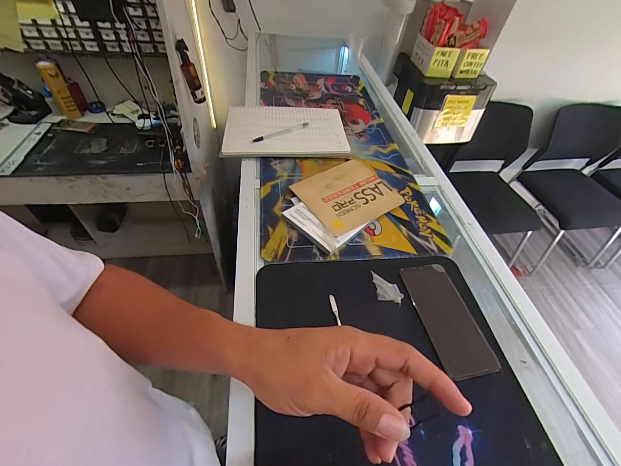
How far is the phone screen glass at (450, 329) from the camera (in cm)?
38.3
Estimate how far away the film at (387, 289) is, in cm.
38.0
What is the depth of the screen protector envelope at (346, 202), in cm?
51.2
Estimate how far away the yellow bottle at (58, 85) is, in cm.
115.2
